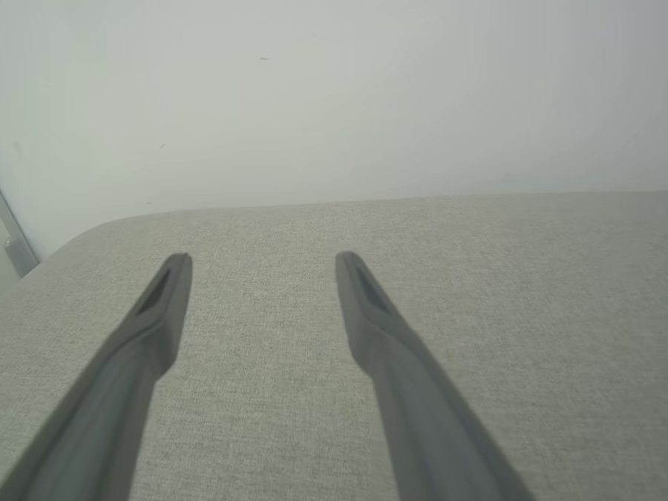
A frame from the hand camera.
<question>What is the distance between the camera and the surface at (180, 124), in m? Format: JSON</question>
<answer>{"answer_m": 0.590}</answer>
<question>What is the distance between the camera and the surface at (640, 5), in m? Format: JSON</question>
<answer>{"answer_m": 0.503}</answer>
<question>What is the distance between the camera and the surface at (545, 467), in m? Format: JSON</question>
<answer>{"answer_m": 0.188}</answer>
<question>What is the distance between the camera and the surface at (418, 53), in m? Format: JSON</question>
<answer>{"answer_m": 0.535}</answer>
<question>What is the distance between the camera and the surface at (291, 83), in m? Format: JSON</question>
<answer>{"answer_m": 0.556}</answer>
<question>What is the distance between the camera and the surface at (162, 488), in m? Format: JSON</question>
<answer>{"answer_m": 0.178}</answer>
